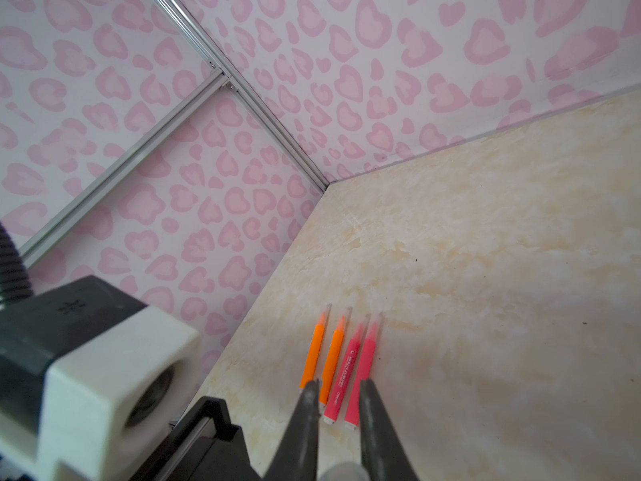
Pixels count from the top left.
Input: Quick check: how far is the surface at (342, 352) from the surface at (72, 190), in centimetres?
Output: Roughly 62.0 cm
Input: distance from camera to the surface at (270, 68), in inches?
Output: Roughly 26.4 in
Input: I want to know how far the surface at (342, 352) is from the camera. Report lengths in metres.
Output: Roughly 0.389 m
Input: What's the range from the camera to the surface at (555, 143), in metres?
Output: Roughly 0.348 m
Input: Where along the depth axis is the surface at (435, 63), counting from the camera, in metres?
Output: Roughly 0.456 m
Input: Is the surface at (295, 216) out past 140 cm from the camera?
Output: Nope
